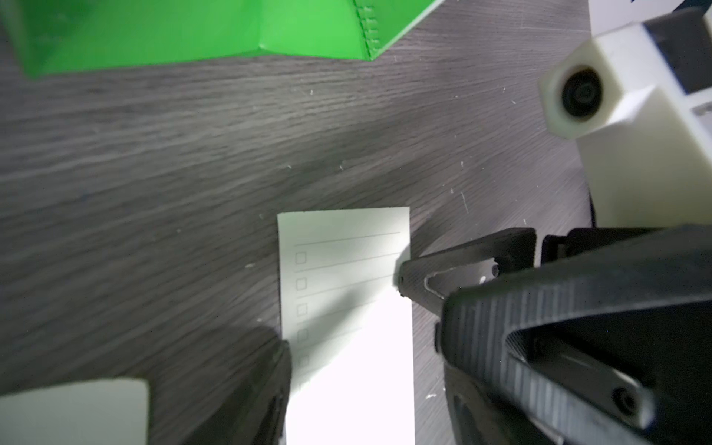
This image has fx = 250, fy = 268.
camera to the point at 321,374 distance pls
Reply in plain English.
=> The point at 321,374 sits 10.4 centimetres from the camera.
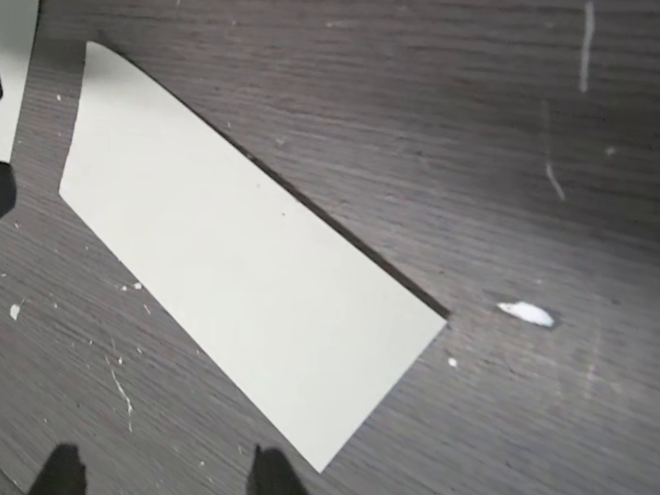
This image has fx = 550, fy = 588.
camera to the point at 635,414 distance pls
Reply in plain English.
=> The point at 635,414 sits 14.4 centimetres from the camera.
